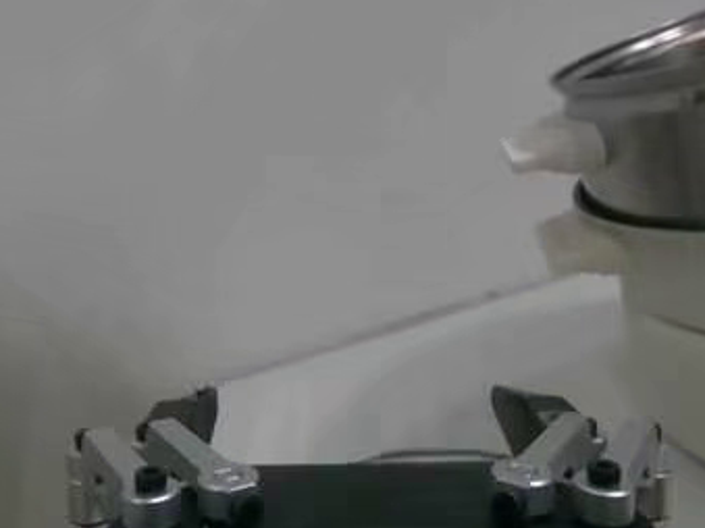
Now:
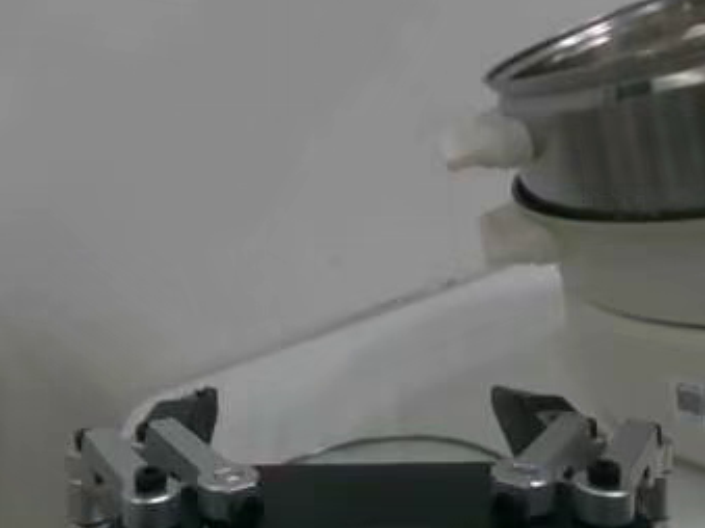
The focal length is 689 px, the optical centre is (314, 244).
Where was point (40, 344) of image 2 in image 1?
[74, 339]
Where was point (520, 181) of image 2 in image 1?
[583, 188]
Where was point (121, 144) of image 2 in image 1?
[165, 141]
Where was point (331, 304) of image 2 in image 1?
[370, 312]
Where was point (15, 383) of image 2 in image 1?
[48, 378]
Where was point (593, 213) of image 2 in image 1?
[671, 221]
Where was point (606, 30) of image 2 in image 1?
[681, 34]
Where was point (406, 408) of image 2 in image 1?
[449, 420]
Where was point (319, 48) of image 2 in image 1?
[369, 51]
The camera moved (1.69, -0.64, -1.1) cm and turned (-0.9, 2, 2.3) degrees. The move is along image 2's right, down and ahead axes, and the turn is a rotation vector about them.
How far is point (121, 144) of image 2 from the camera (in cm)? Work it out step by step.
Same point in image 1: (165, 141)
Lens distortion: small
Corrected for the turn = (165, 141) rotated by (0.9, -2, -2.3) degrees = (135, 136)
Parallax in x = 135 - 121 = 14 px
Pixels from centre = 135 - 314 = -179 px
Depth = (focal length · move right - pixels from centre · move ahead) / parallax = (689 · 1.69 - (-179) · (-1.1)) / 14 = (1164.41 - 196.9) / 14 = 967.51 / 14 = 69.1 cm
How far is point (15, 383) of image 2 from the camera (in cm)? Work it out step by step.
Same point in image 1: (48, 378)
Lens distortion: small
Corrected for the turn = (48, 378) rotated by (0.9, -2, -2.3) degrees = (26, 380)
Parallax in x = 26 - 15 = 11 px
Pixels from centre = 26 - 314 = -288 px
Depth = (focal length · move right - pixels from centre · move ahead) / parallax = (689 · 1.69 - (-288) · (-1.1)) / 11 = (1164.41 - 316.8) / 11 = 847.61 / 11 = 77.1 cm
